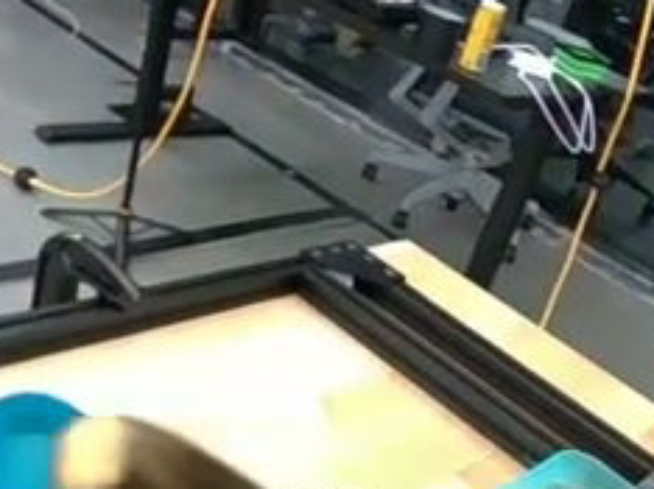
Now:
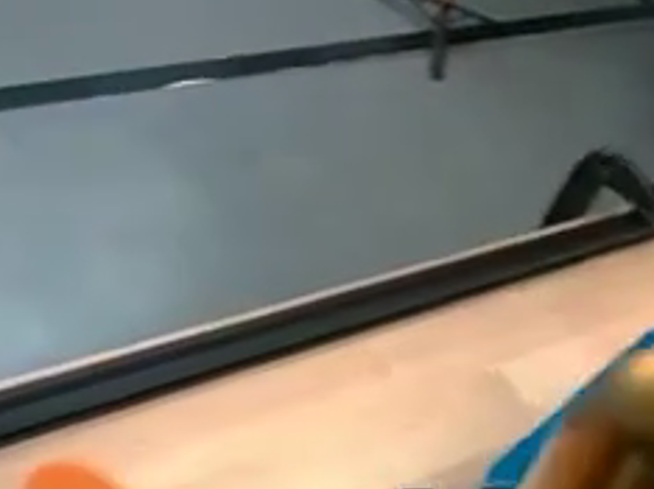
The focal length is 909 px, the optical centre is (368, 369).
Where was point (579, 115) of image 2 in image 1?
hidden
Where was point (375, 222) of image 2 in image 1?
hidden
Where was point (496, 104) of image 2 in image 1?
hidden
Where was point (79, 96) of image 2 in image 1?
out of view
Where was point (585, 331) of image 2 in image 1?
hidden
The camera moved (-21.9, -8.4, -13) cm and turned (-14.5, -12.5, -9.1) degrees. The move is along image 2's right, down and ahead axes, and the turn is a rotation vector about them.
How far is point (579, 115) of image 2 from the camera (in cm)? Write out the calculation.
Match in image 1: hidden, so can't triangulate
Depth by eye ≈ 242.7 cm
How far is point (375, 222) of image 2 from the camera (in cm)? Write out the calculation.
Match in image 1: hidden, so can't triangulate
Depth by eye ≈ 192.8 cm
